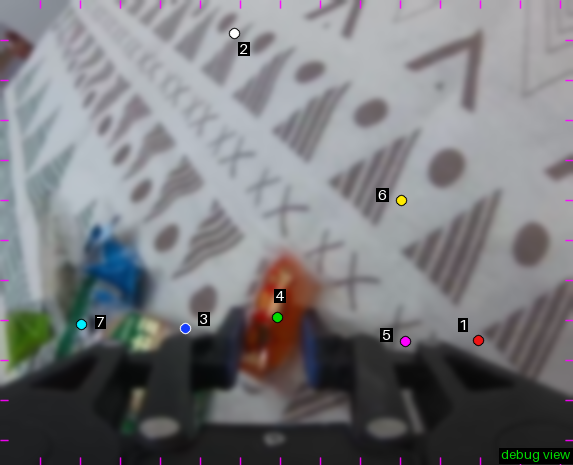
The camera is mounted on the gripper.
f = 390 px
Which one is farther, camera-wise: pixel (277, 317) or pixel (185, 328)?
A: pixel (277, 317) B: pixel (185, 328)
B
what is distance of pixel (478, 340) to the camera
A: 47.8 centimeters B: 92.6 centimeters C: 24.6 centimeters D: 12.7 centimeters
D
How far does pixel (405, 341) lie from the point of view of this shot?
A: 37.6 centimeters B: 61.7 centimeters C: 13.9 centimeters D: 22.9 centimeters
C
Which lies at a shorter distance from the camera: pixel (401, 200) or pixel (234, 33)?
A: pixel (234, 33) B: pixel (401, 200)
B
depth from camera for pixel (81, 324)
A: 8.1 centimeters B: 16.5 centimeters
B
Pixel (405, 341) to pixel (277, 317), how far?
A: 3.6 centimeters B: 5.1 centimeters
B
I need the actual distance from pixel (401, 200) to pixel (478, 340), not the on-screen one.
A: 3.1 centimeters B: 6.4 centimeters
B
